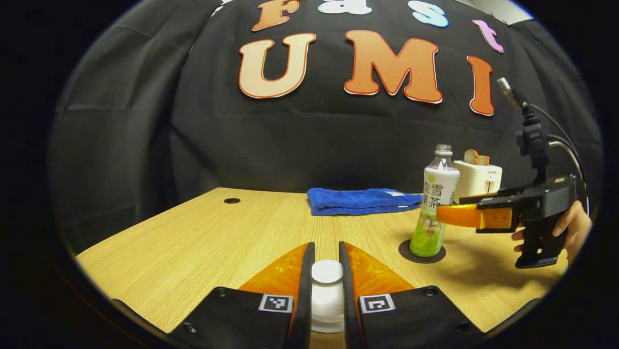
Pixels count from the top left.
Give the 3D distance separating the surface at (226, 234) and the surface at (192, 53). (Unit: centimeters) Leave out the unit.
96.3

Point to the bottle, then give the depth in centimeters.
(433, 208), 24.9 cm

